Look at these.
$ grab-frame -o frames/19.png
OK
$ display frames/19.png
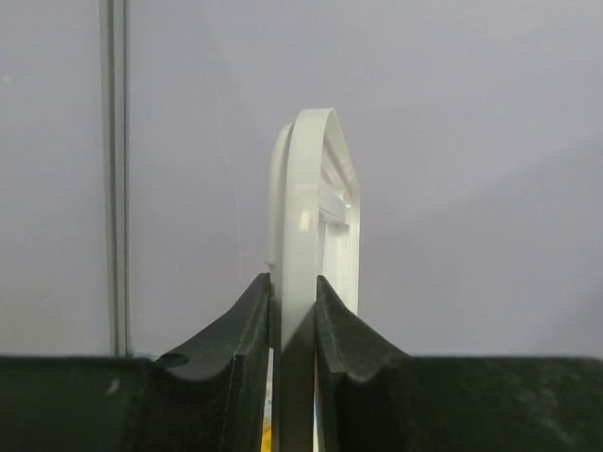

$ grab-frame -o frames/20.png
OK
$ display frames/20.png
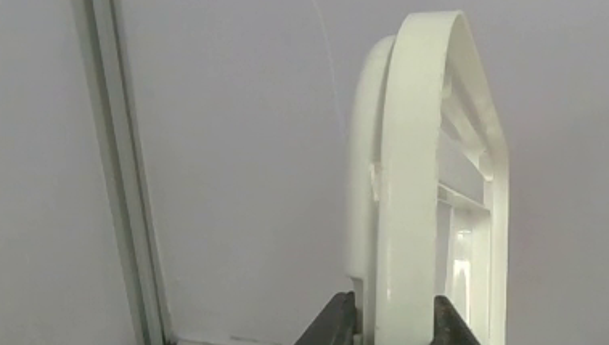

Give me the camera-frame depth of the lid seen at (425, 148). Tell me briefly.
11.7 cm or so.
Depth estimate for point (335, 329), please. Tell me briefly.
11.7 cm or so.
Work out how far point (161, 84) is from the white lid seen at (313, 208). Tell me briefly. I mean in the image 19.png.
Estimated: 59.3 cm.
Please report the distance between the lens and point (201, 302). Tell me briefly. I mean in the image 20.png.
Roughly 83.6 cm from the viewpoint.
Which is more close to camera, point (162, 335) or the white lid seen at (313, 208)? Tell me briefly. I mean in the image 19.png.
The closer one is the white lid seen at (313, 208).
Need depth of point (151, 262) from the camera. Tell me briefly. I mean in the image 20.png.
I'd estimate 81.0 cm.
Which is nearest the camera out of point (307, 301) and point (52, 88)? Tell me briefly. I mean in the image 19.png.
Point (307, 301).
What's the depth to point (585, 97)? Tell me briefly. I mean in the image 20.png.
Point (585, 97) sits about 59.6 cm away.
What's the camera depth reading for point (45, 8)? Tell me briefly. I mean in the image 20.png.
Depth: 61.2 cm.
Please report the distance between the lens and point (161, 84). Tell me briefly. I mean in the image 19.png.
Estimated at 62.4 cm.
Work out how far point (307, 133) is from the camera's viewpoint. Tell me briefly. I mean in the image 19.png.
That's 12.6 cm.
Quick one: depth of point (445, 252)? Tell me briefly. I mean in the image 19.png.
Its depth is about 74.1 cm.
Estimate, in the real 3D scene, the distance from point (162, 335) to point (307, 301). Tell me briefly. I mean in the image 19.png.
About 83.2 cm.
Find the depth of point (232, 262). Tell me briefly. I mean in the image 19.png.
Depth: 77.0 cm.
